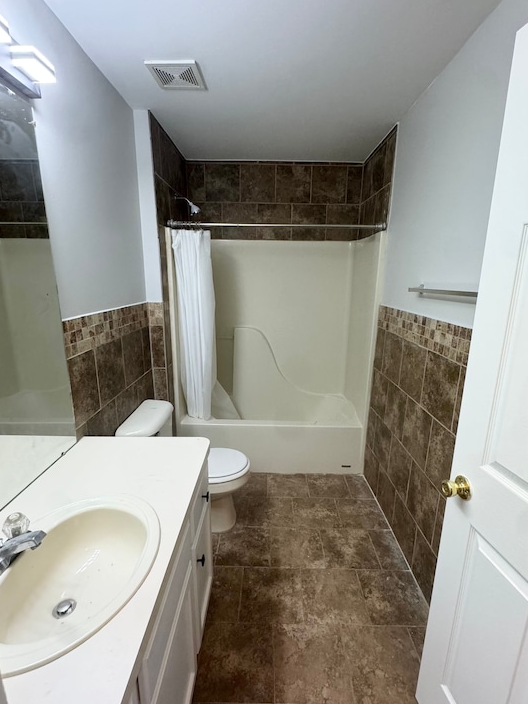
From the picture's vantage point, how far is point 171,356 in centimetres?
242

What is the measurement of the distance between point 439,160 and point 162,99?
141 centimetres

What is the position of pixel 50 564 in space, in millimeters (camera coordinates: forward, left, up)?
(925, 571, -570)

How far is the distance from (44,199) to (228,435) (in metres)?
1.83

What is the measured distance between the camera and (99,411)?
1.59 meters

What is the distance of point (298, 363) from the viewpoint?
3149 millimetres

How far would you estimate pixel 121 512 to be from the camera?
40.2 inches

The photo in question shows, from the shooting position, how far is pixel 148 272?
215 cm

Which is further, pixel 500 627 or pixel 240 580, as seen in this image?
pixel 240 580

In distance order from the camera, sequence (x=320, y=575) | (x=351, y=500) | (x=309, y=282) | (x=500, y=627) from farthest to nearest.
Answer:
(x=309, y=282) → (x=351, y=500) → (x=320, y=575) → (x=500, y=627)

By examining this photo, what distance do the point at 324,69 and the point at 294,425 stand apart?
80.7 inches

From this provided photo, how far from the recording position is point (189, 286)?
237cm

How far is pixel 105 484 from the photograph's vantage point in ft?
3.74

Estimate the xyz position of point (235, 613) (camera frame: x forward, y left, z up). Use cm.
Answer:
(152, 13, -117)

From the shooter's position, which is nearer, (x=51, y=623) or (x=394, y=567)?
(x=51, y=623)

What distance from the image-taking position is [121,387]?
181cm

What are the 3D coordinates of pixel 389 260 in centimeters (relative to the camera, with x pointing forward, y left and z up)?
(220, -80, 58)

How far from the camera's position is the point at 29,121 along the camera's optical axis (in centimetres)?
115

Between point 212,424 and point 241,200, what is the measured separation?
5.77ft

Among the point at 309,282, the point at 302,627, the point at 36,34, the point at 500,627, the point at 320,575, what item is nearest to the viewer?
the point at 500,627

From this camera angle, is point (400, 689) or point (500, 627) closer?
point (500, 627)

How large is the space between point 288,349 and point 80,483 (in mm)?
2199

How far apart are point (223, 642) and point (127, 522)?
825 millimetres
